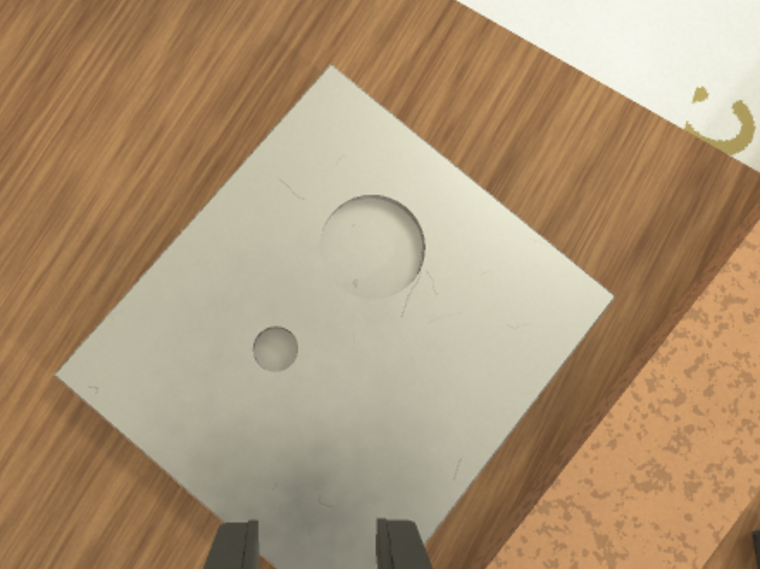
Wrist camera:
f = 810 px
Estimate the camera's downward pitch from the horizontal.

81 deg

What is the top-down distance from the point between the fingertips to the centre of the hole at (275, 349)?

1 in

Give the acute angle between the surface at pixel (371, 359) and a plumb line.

90 deg

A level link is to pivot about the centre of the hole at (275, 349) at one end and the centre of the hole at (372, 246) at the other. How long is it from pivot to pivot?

1 in

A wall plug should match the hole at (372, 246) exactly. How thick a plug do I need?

1 in

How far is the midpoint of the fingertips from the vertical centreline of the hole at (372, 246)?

2 in

